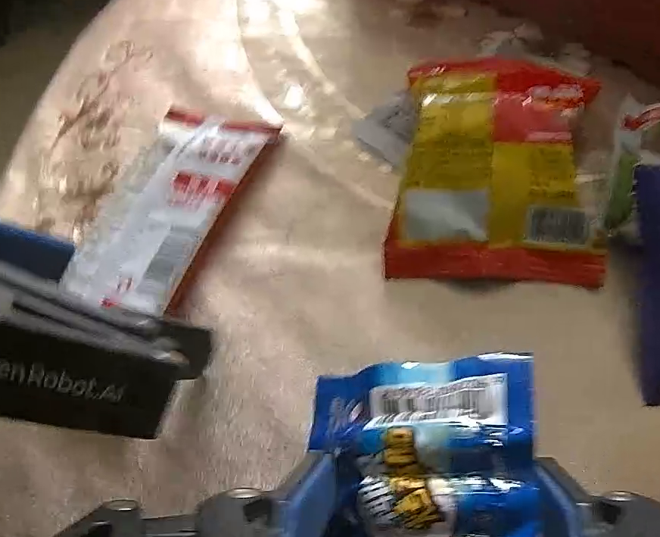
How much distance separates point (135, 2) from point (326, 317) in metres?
0.272

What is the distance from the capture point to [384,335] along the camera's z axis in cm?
18.0

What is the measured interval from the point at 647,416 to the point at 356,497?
0.096m

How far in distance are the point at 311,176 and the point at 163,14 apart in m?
0.178

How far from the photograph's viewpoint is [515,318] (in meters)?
0.175

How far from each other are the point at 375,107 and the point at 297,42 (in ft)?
0.226

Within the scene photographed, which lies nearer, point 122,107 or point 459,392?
point 459,392

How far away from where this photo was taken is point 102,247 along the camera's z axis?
209 millimetres

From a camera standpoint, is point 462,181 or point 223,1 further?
point 223,1

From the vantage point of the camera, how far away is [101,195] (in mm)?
237

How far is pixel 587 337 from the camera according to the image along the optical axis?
0.549 feet

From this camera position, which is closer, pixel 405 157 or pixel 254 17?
pixel 405 157

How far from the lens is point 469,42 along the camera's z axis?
0.813 ft

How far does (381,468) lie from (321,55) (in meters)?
0.199

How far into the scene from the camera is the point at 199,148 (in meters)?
0.233

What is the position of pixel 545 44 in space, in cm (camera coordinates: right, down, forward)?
(9.7, -11.0, 24.1)

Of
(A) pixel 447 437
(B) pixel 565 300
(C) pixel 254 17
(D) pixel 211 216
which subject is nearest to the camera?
(A) pixel 447 437

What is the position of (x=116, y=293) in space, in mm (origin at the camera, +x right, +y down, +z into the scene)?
(-78, 7, 196)

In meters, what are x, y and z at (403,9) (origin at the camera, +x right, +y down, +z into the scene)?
(0.033, -0.135, 0.270)

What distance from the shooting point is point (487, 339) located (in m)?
0.173

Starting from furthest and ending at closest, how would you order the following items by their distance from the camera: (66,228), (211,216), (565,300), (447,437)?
(66,228)
(211,216)
(565,300)
(447,437)

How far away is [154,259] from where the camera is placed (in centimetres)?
20.1

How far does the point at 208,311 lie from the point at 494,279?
3.90 inches
